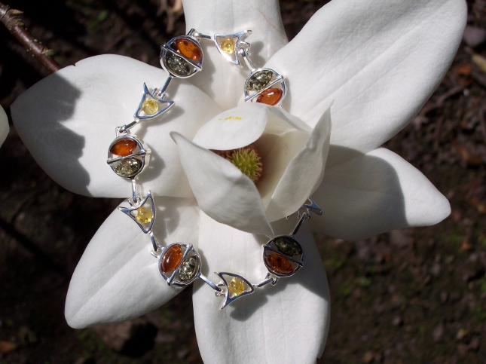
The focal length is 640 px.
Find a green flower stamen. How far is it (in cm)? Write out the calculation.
Position in the image: (246, 161)
Edges: (233, 150), (261, 174)
Size in the image = sqrt((261 - 233)^2 + (174 - 150)^2) = 37 px
Physical size ≈ 1.3 cm
Depth = focal length * physical size / size in the image = 640 * 1.3 / 37 = 22.5 cm
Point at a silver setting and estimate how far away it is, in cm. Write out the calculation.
Position in the image: (136, 155)
Edges: (108, 148), (149, 159)
Size in the image = sqrt((149 - 108)^2 + (159 - 148)^2) = 42 px
Physical size ≈ 1.3 cm
Depth = focal length * physical size / size in the image = 640 * 1.3 / 42 = 19.8 cm
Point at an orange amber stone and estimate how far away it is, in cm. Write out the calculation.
Position in the image: (279, 264)
Edges: (264, 256), (293, 271)
Size in the image = sqrt((293 - 264)^2 + (271 - 256)^2) = 33 px
Physical size ≈ 1.1 cm
Depth = focal length * physical size / size in the image = 640 * 1.1 / 33 = 21.3 cm
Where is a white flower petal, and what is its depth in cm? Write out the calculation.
Position in the image: (93, 121)
Edges: (14, 120), (216, 114)
Size in the image = sqrt((216 - 14)^2 + (120 - 114)^2) = 202 px
Physical size ≈ 6.7 cm
Depth = focal length * physical size / size in the image = 640 * 6.7 / 202 = 21.2 cm
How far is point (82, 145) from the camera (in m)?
0.21
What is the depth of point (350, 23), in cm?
20.9
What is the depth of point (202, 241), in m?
0.22
